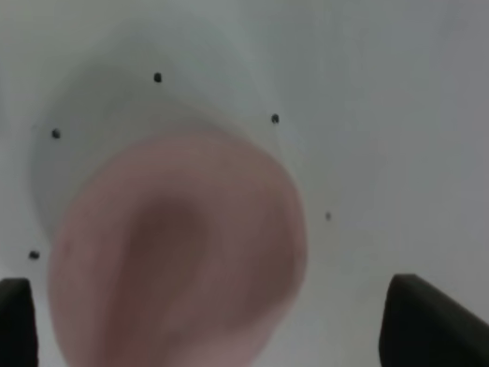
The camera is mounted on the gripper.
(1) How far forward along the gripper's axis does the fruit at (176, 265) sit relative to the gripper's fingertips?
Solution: 42 mm.
